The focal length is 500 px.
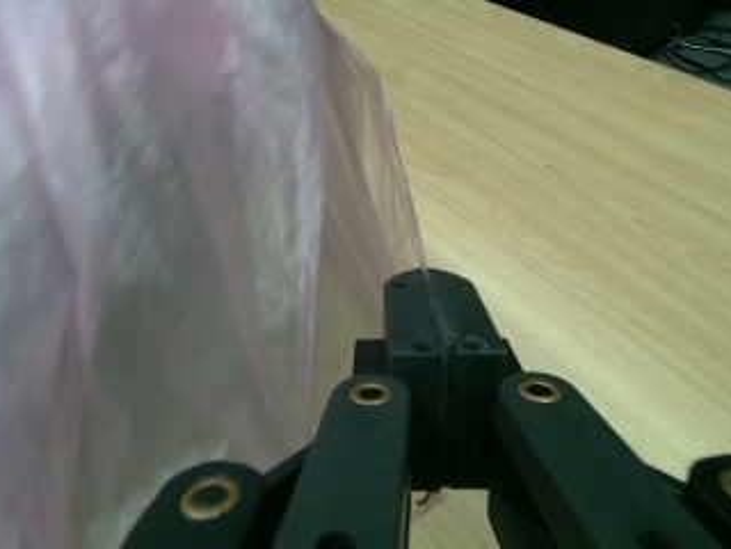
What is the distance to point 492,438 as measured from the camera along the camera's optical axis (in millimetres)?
77

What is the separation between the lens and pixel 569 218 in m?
0.33

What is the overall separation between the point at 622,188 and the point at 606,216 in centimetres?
3.2

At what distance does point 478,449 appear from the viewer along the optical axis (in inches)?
3.14

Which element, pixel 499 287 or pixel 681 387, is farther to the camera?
pixel 499 287

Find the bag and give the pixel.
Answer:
[131,229]

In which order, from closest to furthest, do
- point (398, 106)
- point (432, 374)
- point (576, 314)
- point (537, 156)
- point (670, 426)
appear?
point (432, 374), point (670, 426), point (576, 314), point (537, 156), point (398, 106)

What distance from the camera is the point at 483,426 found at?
0.260 ft

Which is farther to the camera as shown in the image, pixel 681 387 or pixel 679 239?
pixel 679 239

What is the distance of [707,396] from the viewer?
0.23 metres

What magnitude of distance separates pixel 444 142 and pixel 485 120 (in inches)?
1.80

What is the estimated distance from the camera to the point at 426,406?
0.260 ft

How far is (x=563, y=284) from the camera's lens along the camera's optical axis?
0.953ft

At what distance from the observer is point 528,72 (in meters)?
0.45

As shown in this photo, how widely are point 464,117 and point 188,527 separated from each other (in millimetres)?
410

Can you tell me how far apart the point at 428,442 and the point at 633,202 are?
1.022 feet

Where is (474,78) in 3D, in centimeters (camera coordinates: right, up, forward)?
(10.1, 18.1, 45.5)

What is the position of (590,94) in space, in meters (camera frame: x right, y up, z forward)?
(0.193, 0.154, 0.417)
